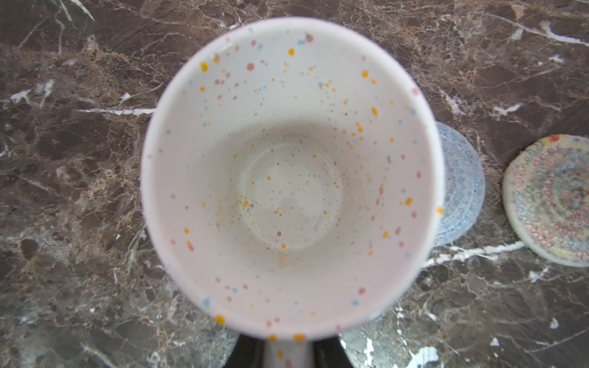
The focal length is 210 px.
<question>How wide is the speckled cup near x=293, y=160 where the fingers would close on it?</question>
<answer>8.7 centimetres</answer>
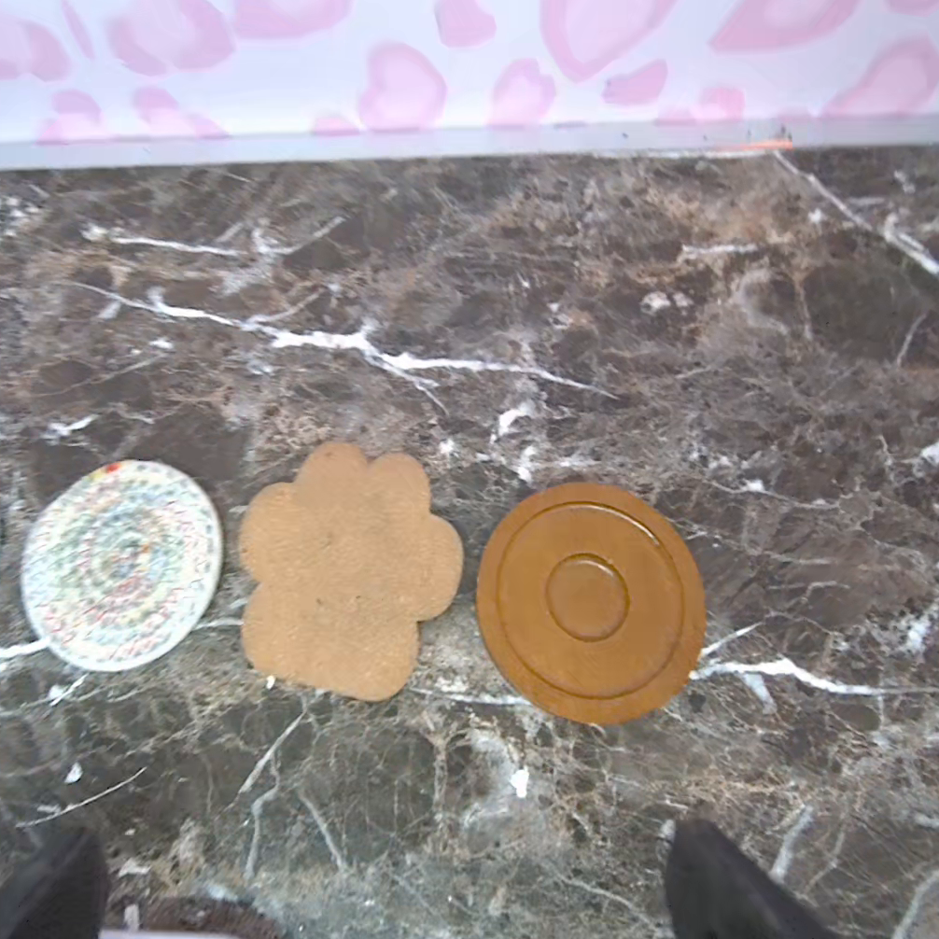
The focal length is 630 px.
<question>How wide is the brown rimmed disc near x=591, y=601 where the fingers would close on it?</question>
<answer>10.8 centimetres</answer>
